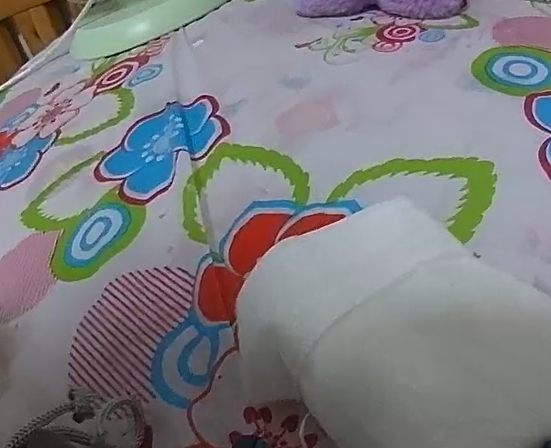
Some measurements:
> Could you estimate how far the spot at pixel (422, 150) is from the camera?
Approximately 20.7 cm.
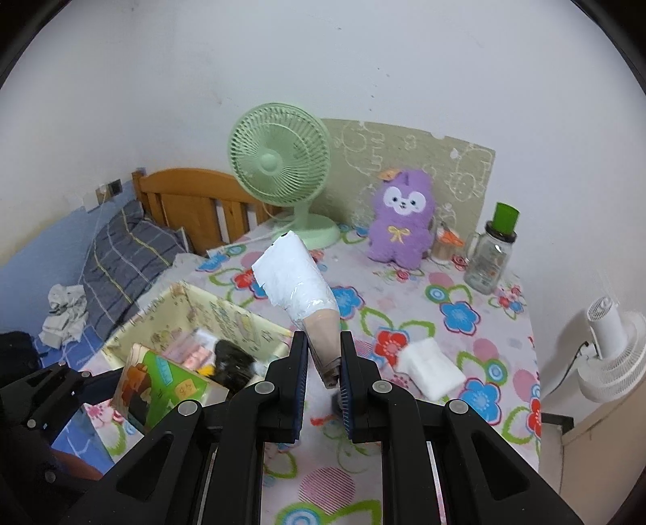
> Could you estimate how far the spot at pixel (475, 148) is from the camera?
Approximately 42.3 cm.
